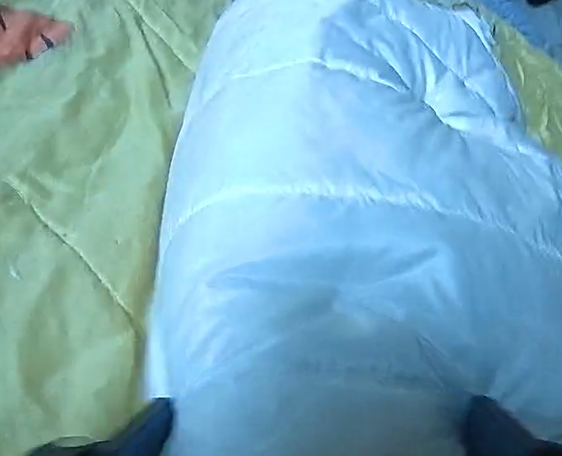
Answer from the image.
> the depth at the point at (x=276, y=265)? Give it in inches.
6.1 inches
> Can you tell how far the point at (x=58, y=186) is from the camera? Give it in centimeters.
20.3 centimeters
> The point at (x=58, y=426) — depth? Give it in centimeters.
15.3 centimeters
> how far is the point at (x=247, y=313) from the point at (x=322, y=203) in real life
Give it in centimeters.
3.7 centimeters
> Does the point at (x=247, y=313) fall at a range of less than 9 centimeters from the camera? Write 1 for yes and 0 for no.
0
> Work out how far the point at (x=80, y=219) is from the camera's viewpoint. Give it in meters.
0.199 meters
